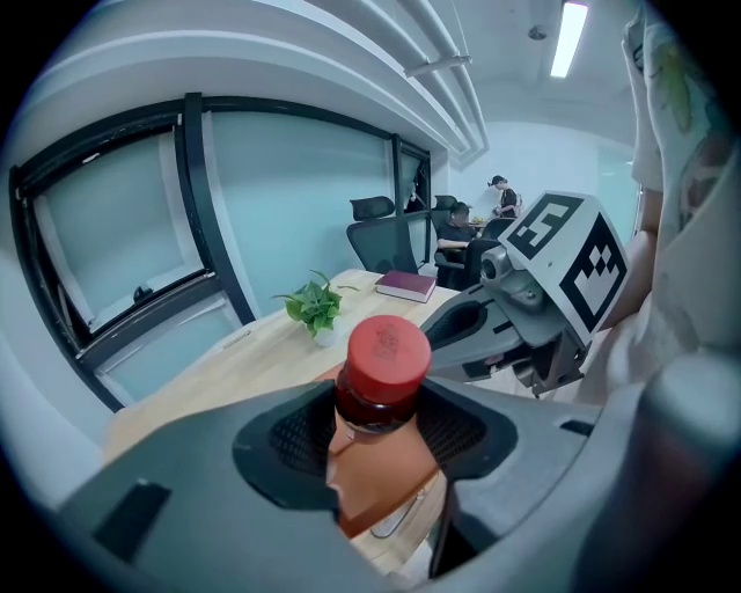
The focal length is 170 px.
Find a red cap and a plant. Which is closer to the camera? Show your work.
Red cap: at (391, 380), depth ≈ 7.3 cm
Plant: at (315, 306), depth ≈ 43.2 cm
Comparison: 7.3 < 43.2
Closer to the camera: red cap
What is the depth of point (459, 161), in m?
2.441
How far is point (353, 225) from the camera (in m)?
1.036
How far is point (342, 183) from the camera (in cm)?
120.0
